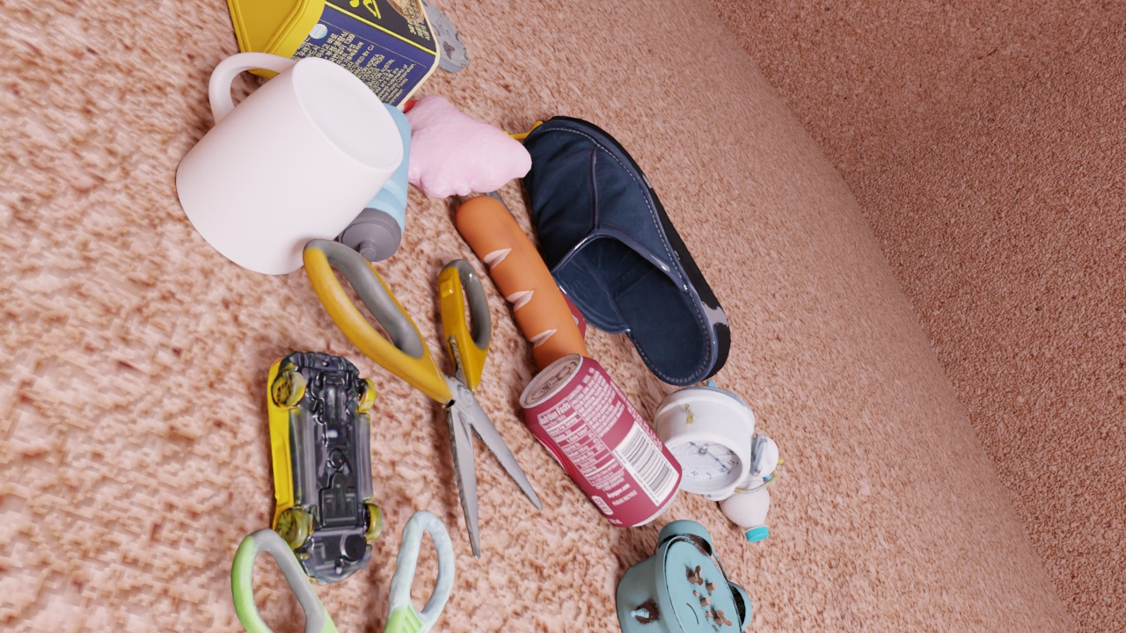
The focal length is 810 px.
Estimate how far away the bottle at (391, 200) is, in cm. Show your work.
Opposite edges: (408, 122), (362, 256)
Actual size across the line of sight: about 8.9 cm
Size in the image = sqrt((408 - 362)^2 + (256 - 122)^2) = 142 px
Distance from the camera = focal length * actual size / size in the image = 810 * 8.9 / 142 = 50.8 cm
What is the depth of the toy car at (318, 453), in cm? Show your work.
Opposite edges: (321, 352), (330, 583)
Actual size across the line of sight: about 10.5 cm
Size in the image = sqrt((330 - 321)^2 + (583 - 352)^2) = 231 px
Distance from the camera = focal length * actual size / size in the image = 810 * 10.5 / 231 = 36.8 cm
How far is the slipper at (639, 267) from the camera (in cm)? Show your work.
Opposite edges: (539, 123), (691, 385)
Actual size across the line of sight: about 24.7 cm
Size in the image = sqrt((691 - 539)^2 + (385 - 123)^2) = 303 px
Distance from the camera = focal length * actual size / size in the image = 810 * 24.7 / 303 = 66.0 cm
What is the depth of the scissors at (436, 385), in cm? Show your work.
Opposite edges: (303, 250), (479, 542)
Actual size across the line of sight: about 19.6 cm
Size in the image = sqrt((479 - 303)^2 + (542 - 250)^2) = 341 px
Distance from the camera = focal length * actual size / size in the image = 810 * 19.6 / 341 = 46.6 cm
